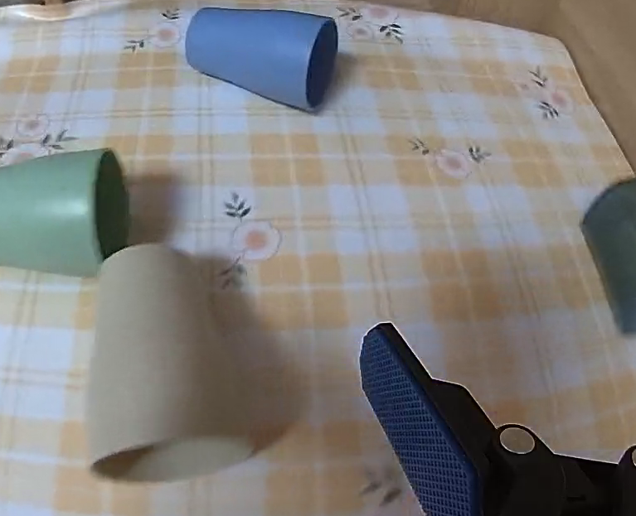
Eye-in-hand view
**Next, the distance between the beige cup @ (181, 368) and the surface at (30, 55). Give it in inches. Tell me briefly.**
Close to 13 inches.

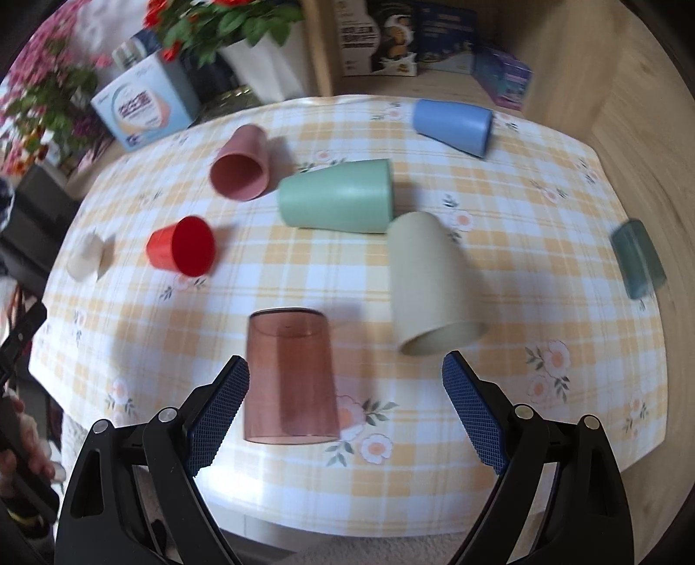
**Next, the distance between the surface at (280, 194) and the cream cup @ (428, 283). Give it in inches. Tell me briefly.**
Close to 6 inches.

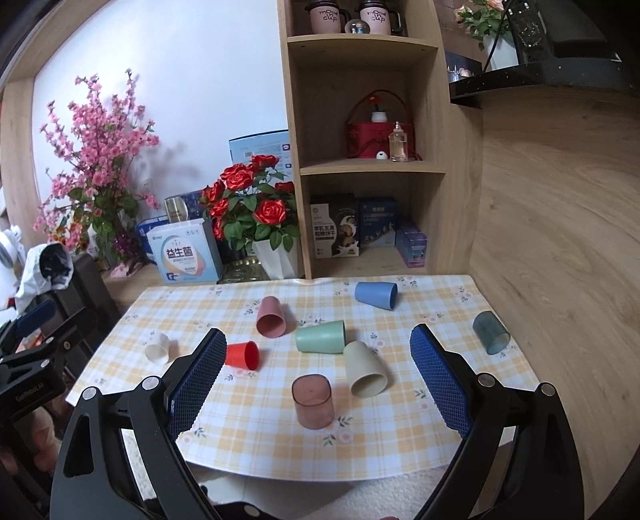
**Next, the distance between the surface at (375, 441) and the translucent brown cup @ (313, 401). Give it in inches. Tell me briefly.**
Close to 5 inches.

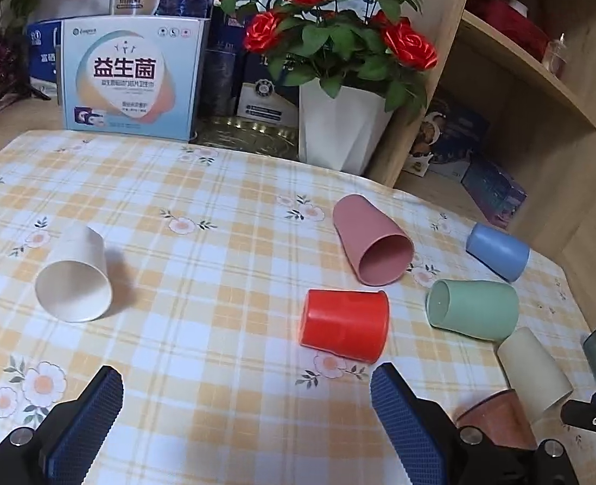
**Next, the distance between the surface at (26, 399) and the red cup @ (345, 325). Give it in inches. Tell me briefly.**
Close to 10 inches.

